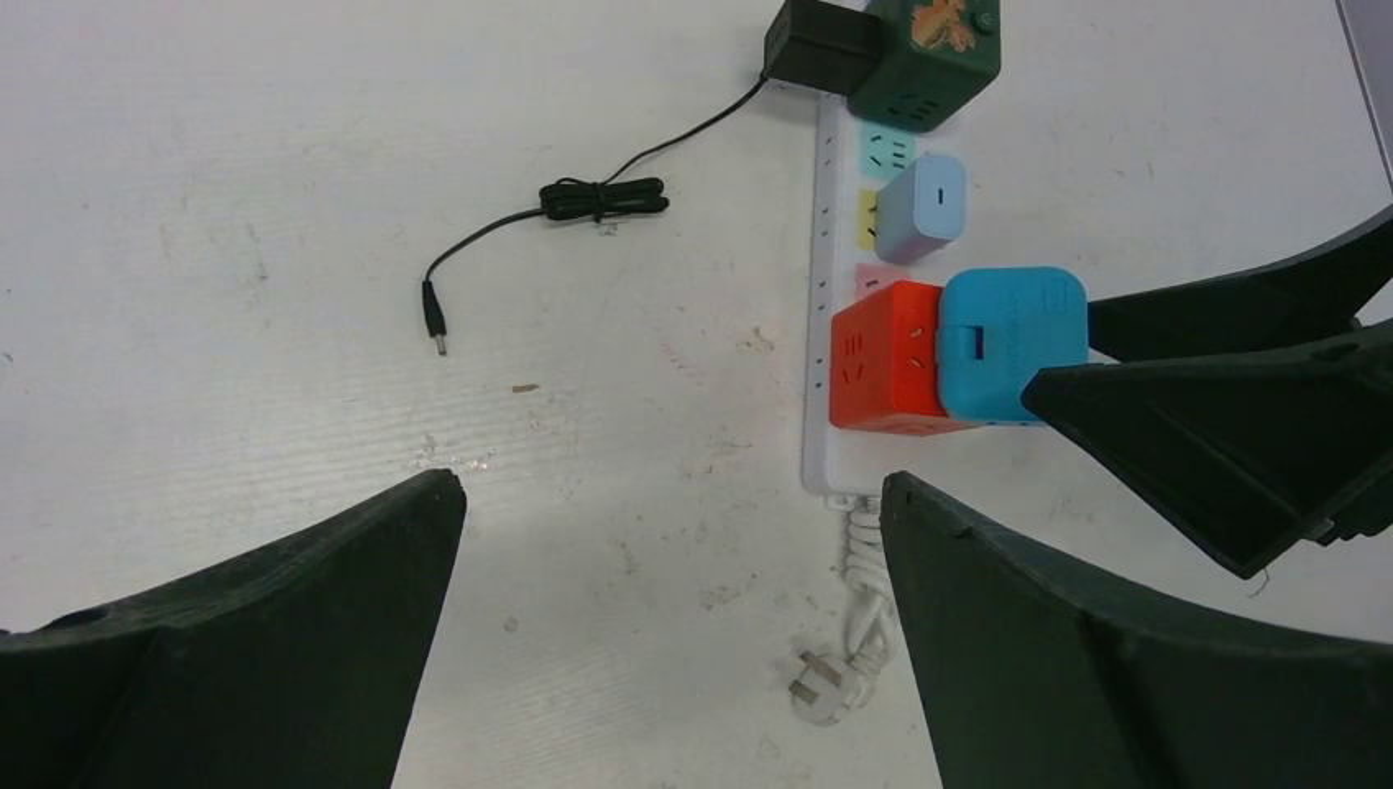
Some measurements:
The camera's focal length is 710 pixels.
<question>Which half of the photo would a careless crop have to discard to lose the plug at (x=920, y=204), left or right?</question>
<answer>Right.</answer>
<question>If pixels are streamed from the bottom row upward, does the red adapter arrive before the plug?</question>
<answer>Yes.</answer>
